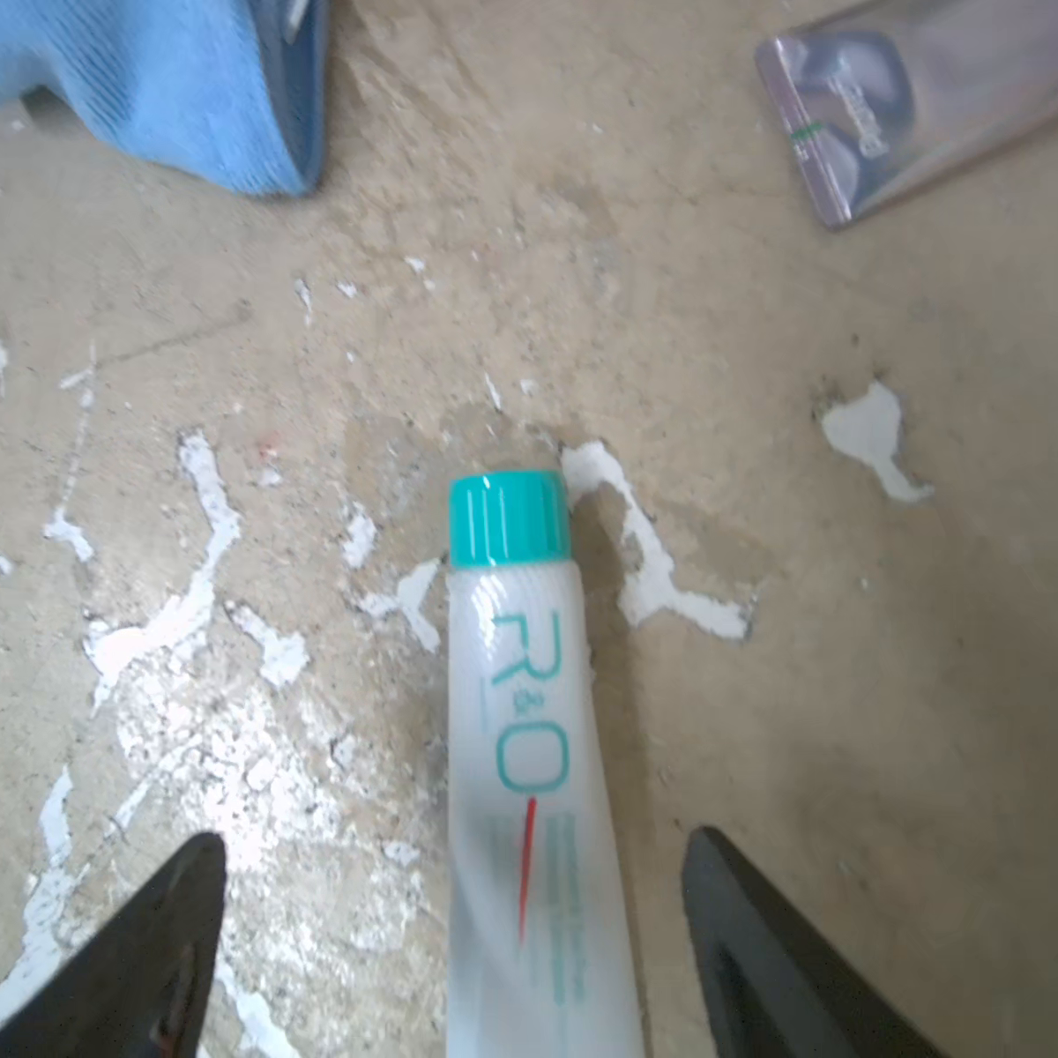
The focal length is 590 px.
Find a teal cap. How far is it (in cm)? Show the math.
Pixel: (505, 509)
Endpoints: (450, 523), (567, 513)
Size in pixels = √((567 - 450)² + (523 - 513)²) = 117 px
Physical size ≈ 2.6 cm
Depth = focal length · physical size / size in pixels = 590 · 2.6 / 117 = 13.1 cm
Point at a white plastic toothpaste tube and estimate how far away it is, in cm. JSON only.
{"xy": [540, 949], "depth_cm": 12.0}
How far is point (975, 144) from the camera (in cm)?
15.5
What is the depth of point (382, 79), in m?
0.176
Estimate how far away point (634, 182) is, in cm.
16.8
